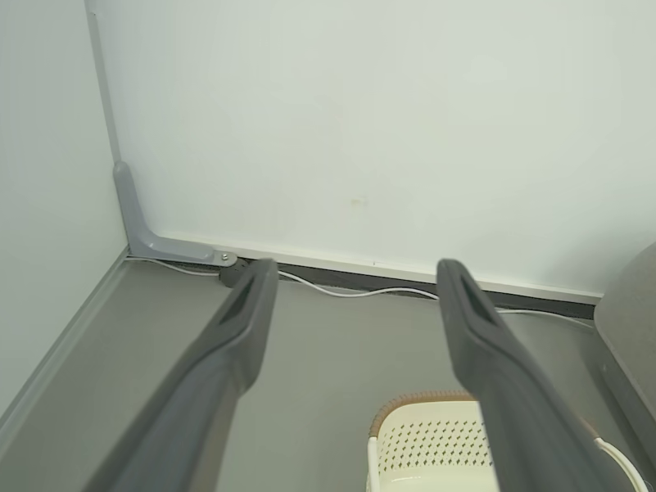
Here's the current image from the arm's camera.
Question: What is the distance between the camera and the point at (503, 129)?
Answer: Looks like 587mm.

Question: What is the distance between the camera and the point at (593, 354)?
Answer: Looks like 707mm.

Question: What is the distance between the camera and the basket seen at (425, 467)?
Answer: Looks like 501mm.

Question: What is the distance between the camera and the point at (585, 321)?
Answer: Looks like 772mm.

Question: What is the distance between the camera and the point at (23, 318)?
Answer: Looks like 448mm.

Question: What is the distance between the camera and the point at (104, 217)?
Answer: Looks like 597mm.

